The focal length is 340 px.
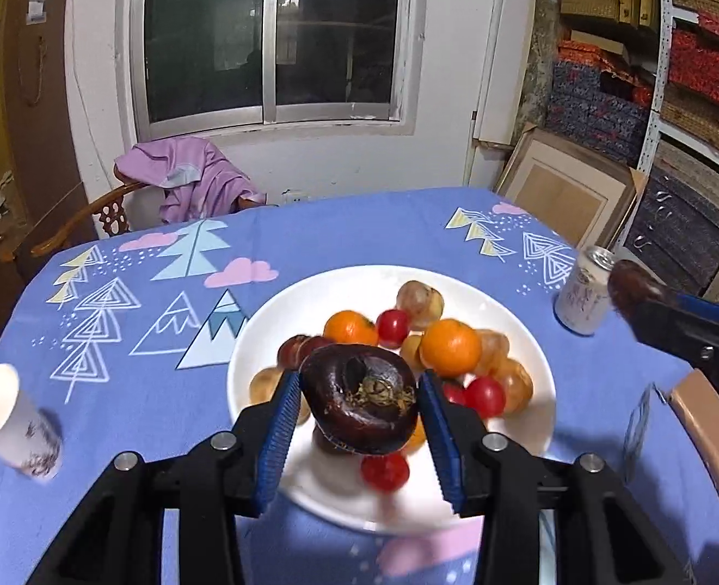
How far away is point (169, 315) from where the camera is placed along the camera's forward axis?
12.44 inches

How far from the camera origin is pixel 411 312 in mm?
294

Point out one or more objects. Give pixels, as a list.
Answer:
- dark brown water chestnut (361, 406)

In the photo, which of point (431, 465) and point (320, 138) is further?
point (320, 138)

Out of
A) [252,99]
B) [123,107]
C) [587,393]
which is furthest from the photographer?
[252,99]

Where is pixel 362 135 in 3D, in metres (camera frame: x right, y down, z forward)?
(0.014, -0.629, 1.244)

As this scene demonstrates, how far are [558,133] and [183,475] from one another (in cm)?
161.1

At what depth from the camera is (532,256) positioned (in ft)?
1.468

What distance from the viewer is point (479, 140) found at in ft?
4.363

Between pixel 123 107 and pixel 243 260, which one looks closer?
pixel 243 260

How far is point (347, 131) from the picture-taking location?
121.9cm

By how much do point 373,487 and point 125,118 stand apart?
1.396 meters

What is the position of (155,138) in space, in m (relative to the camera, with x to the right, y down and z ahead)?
(-0.831, -0.632, 1.080)

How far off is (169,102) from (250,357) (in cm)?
132.2

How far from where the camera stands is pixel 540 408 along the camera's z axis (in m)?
0.221

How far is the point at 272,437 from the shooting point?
0.082m

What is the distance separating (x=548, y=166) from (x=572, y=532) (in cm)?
145.9

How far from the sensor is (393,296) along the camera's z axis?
1.107ft
